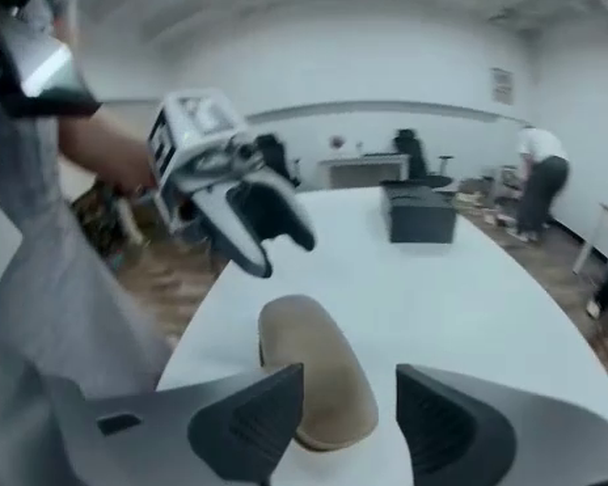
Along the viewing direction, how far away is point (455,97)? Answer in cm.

196.0 centimeters

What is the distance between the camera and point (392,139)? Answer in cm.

247.3 centimeters

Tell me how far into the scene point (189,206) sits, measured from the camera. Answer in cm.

18.1 centimeters

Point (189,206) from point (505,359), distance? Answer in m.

0.389 meters

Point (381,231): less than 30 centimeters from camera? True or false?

false

